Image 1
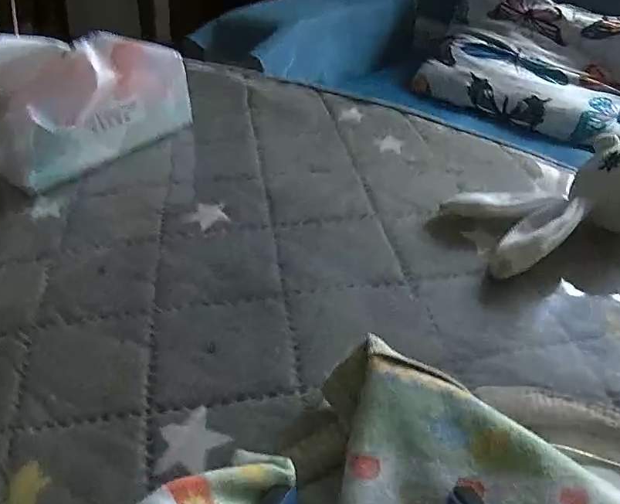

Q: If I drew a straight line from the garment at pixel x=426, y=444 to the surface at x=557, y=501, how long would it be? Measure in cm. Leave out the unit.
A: 4.3
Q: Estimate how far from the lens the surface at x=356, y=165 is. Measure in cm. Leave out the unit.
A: 33.8
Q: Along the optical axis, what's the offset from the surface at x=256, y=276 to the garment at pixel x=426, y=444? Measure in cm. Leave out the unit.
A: -9.3
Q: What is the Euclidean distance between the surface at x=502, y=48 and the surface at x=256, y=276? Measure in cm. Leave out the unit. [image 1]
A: 130.2
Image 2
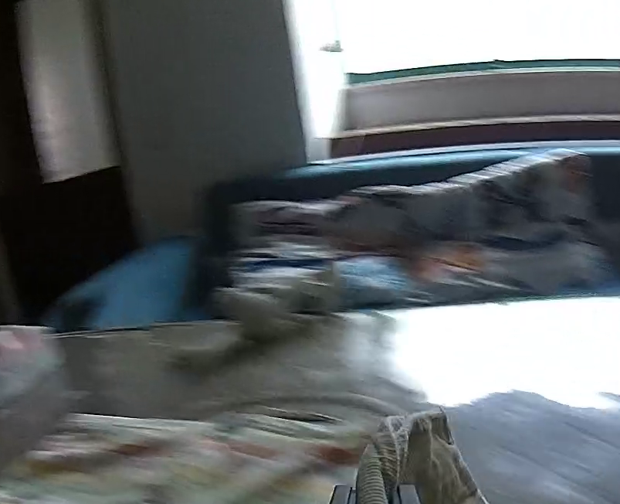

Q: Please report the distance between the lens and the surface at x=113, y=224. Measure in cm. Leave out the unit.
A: 257.0
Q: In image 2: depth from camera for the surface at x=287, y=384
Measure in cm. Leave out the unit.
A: 52.5
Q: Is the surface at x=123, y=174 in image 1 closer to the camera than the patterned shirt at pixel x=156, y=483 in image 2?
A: Yes.
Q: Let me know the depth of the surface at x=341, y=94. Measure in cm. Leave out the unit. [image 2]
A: 255.2
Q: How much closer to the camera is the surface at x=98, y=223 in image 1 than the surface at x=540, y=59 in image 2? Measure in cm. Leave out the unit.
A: 213.9
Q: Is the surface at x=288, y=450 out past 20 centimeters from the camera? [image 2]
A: Yes.
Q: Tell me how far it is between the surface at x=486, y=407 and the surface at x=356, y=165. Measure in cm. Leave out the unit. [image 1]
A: 20.1
